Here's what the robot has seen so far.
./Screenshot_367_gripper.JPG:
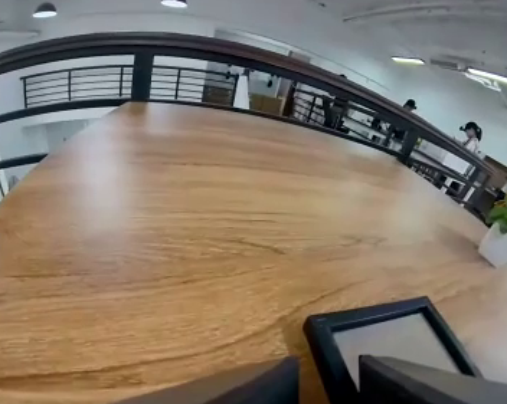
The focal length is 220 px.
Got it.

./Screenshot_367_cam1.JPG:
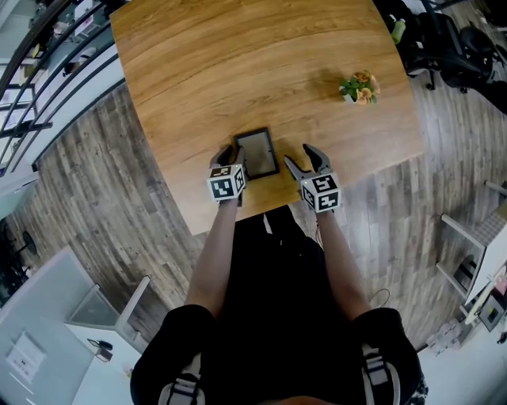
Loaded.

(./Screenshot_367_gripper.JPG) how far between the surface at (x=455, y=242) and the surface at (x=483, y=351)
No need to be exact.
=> Estimated: 0.24 m.
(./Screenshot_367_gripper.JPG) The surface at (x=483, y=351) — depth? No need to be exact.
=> Roughly 0.09 m.
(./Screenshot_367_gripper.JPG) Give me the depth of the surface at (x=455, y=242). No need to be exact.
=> 0.26 m or so.
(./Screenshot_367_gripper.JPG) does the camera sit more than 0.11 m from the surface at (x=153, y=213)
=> yes
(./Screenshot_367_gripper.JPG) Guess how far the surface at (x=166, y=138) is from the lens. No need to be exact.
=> Approximately 0.38 m.
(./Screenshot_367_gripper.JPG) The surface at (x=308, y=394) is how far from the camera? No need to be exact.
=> Close to 0.08 m.
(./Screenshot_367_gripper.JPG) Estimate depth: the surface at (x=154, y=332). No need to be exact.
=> Estimated at 0.11 m.
